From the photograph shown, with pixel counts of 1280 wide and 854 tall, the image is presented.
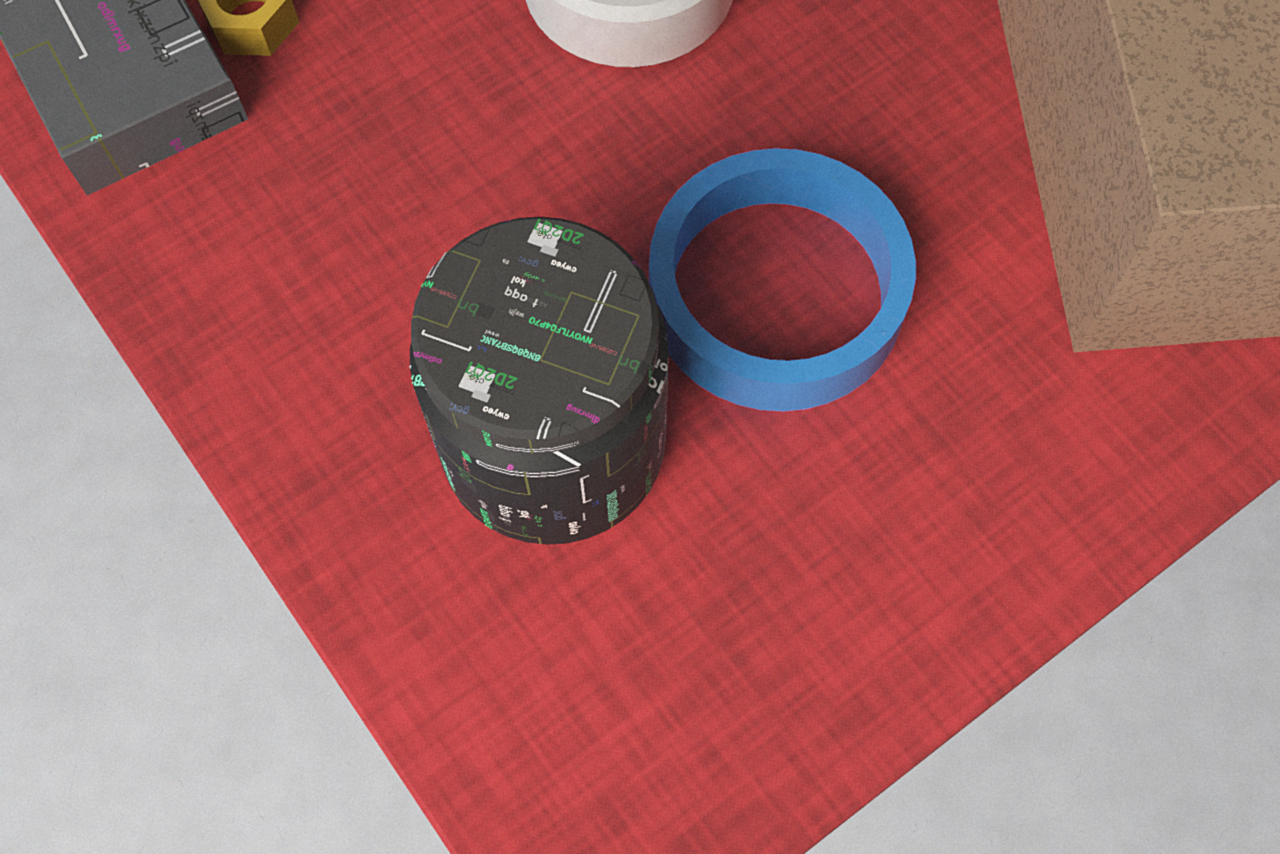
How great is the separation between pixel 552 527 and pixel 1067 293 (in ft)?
0.672

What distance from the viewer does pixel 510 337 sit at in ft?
1.377

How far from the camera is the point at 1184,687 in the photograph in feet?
4.406

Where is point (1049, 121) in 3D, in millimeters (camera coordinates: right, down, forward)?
(148, -110, 528)

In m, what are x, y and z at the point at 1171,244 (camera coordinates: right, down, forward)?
(0.164, -0.056, 0.451)

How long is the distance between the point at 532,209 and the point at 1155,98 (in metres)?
0.222

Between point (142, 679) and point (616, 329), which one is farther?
point (142, 679)

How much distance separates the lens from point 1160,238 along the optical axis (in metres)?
0.447

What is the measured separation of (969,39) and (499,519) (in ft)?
0.890

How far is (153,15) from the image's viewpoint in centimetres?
54.7

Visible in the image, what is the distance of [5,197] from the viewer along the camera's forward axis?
154.6 cm

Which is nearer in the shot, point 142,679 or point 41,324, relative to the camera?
point 142,679

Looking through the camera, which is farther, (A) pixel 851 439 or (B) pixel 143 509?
(B) pixel 143 509

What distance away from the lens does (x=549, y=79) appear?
568 millimetres

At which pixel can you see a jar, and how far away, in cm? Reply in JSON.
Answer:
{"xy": [542, 378], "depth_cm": 41.5}

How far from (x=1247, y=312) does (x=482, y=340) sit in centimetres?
26.8

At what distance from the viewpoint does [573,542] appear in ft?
1.628

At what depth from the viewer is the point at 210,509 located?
1.413 m
